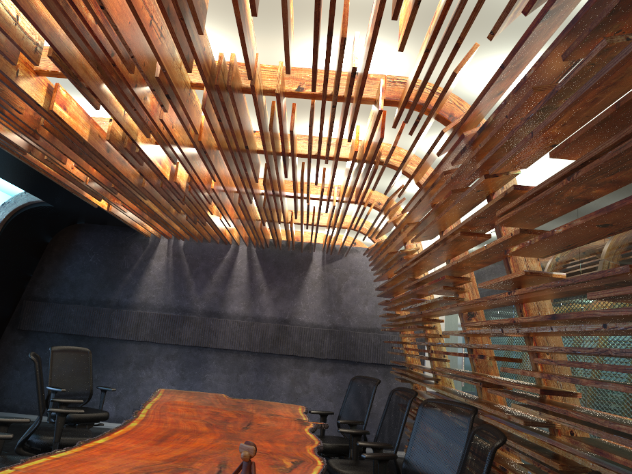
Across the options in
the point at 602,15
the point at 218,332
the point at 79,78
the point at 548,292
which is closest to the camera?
the point at 602,15

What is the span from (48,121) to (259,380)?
247 inches

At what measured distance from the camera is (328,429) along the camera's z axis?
9.60 metres

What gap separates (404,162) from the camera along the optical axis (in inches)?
175

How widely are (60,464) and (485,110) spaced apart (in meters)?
2.97

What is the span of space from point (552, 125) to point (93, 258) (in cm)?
884

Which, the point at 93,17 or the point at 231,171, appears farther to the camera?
the point at 231,171

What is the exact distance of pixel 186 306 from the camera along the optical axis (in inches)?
387

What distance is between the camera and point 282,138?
4.21 meters

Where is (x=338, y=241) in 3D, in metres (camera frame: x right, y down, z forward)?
(0.37, 0.06, 10.06)

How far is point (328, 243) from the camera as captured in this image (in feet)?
29.6

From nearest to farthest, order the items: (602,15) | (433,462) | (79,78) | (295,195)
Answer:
(602,15)
(79,78)
(433,462)
(295,195)

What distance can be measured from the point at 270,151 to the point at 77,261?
6.23m

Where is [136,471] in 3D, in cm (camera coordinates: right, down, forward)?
(-95, 122, 334)

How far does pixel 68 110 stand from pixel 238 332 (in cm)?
603

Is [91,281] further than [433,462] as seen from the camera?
Yes

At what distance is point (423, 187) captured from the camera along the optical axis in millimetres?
4571

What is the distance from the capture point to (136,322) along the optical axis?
9758 millimetres

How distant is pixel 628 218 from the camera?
7.11ft

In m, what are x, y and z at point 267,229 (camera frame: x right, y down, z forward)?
(-0.74, -0.13, 9.14)

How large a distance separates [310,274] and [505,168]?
23.0 ft

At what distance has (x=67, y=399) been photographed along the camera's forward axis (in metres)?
5.88

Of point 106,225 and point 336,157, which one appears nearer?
point 336,157
